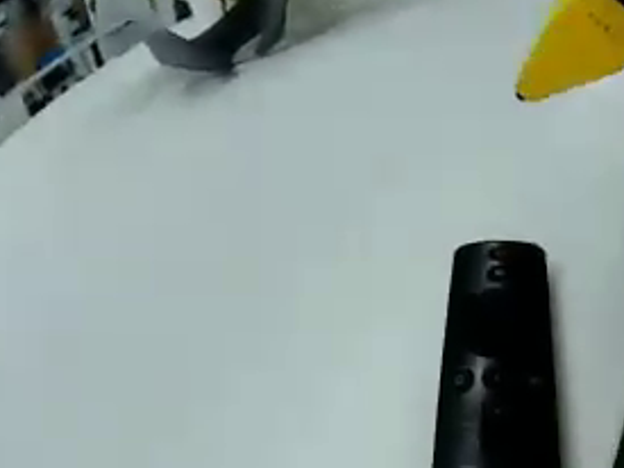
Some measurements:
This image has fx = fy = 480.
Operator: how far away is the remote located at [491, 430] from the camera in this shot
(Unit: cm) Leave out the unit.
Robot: 11.0
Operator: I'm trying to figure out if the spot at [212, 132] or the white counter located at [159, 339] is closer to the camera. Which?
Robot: white counter located at [159, 339]
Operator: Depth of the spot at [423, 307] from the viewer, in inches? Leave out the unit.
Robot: 7.3
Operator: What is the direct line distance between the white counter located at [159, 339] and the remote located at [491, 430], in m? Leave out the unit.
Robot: 0.165
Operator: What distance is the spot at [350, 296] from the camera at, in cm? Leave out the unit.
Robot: 20.2
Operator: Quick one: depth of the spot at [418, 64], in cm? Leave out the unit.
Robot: 39.7
